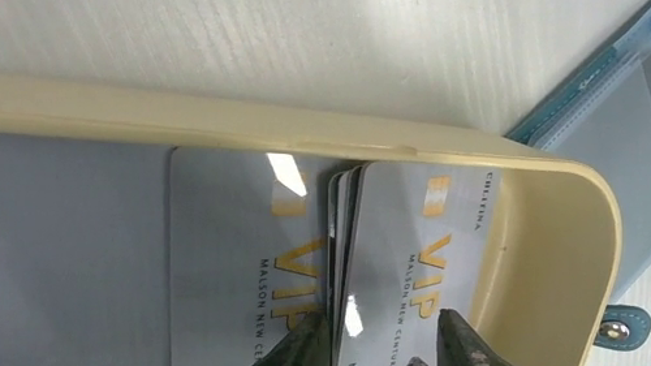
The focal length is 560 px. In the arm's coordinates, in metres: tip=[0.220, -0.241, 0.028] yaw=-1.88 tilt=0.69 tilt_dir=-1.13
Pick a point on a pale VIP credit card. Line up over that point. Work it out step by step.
Pale VIP credit card: at (246, 196)
Going straight down, the gripper lands at: (369, 310)
Gap right in the picture ~ -0.030 m
Gap up in the picture ~ 0.039 m
Picture right, in the arm's axes = (cos(yaw), sin(yaw)) = (cos(-1.88), sin(-1.88)) = (-0.304, -0.953)
Picture up, in the arm's axes = (-sin(yaw), cos(yaw)) = (0.953, -0.304)
Move = gap right * picture right + gap up * picture up = -0.030 * (-0.304, -0.953) + 0.039 * (0.953, -0.304) = (0.046, 0.017) m
New position = tip + move = (0.220, -0.241) + (0.046, 0.017) = (0.266, -0.224) m
Distance to move = sqrt(0.046**2 + 0.017**2) = 0.049 m
Already lined up (within 0.02 m)? 0.049 >= 0.02, so no
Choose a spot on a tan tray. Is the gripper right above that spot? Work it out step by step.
Tan tray: at (552, 250)
Going straight down, the gripper lands at: (369, 310)
Gap right in the picture ~ 0.056 m
Gap up in the picture ~ 0.009 m
Picture right, in the arm's axes = (cos(yaw), sin(yaw)) = (cos(-1.88), sin(-1.88)) = (-0.304, -0.953)
Picture up, in the arm's axes = (-sin(yaw), cos(yaw)) = (0.953, -0.304)
Move = gap right * picture right + gap up * picture up = 0.056 * (-0.304, -0.953) + 0.009 * (0.953, -0.304) = (-0.008, -0.056) m
New position = tip + move = (0.220, -0.241) + (-0.008, -0.056) = (0.212, -0.297) m
Distance to move = sqrt((-0.008)**2 + (-0.056)**2) = 0.057 m
Lined up (within 0.02 m)? 0.057 >= 0.02, so no
